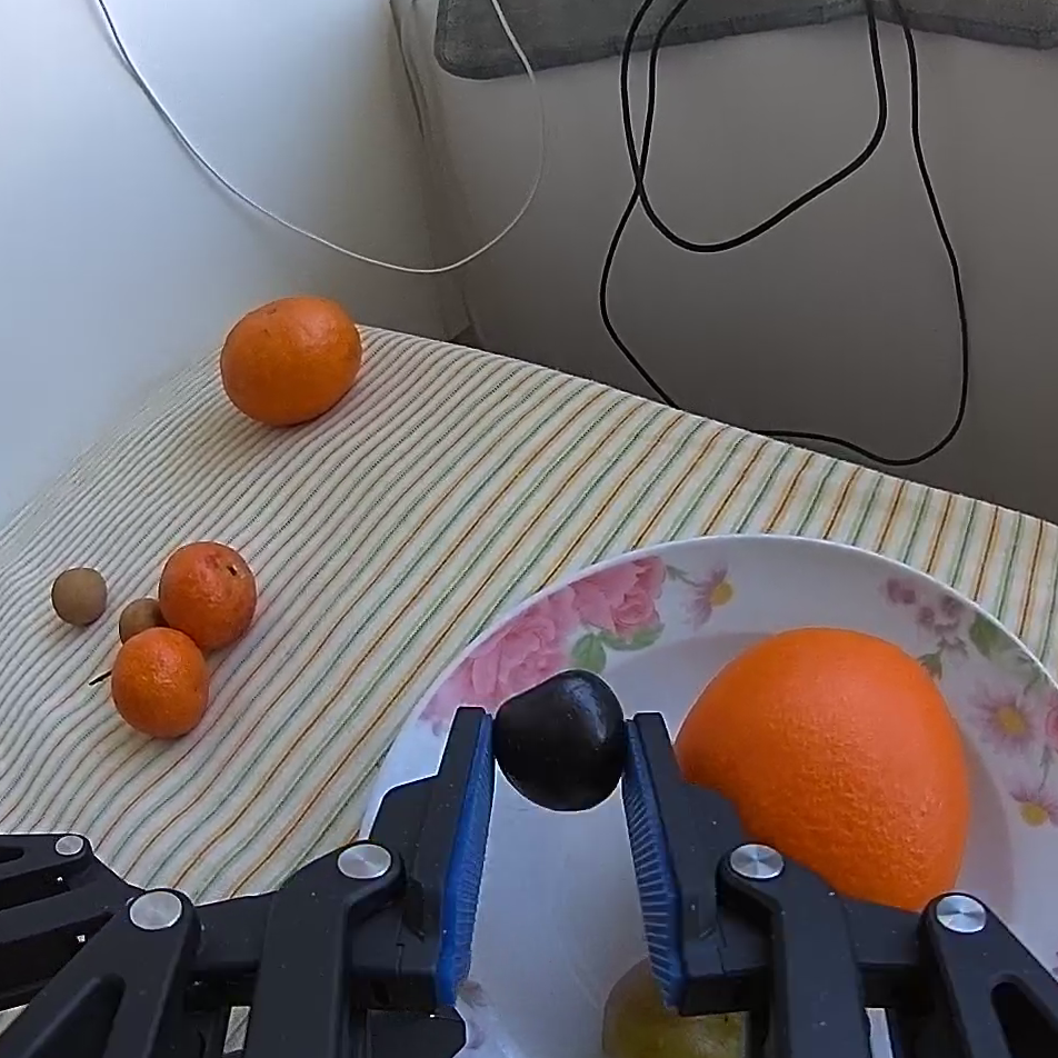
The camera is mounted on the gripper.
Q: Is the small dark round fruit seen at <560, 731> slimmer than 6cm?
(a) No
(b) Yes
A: (b) Yes
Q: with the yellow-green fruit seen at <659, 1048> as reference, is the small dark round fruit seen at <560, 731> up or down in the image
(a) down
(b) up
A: (b) up
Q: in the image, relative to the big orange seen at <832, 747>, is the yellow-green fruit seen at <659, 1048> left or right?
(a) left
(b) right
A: (a) left
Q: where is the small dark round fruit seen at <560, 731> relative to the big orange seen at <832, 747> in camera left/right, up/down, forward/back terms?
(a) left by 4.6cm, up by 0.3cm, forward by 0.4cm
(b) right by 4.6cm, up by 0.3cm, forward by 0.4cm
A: (a) left by 4.6cm, up by 0.3cm, forward by 0.4cm
